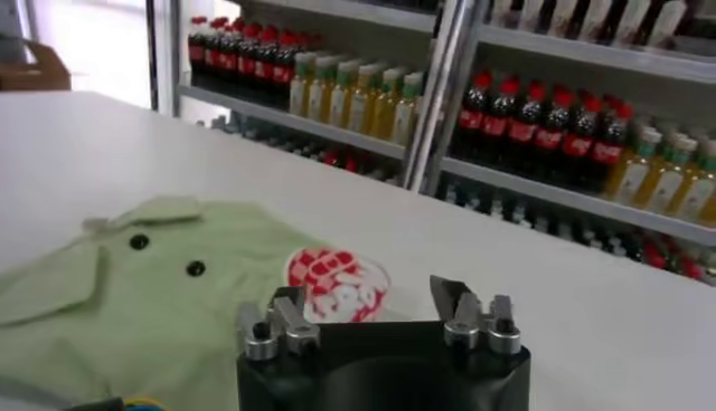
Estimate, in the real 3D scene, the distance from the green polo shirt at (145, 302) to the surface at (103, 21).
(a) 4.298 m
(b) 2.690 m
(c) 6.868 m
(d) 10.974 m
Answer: (b)
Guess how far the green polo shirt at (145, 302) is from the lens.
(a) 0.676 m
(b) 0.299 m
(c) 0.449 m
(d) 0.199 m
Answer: (b)
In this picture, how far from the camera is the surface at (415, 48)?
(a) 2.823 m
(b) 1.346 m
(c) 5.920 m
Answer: (b)
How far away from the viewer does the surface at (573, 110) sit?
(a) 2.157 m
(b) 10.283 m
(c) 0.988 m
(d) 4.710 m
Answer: (c)
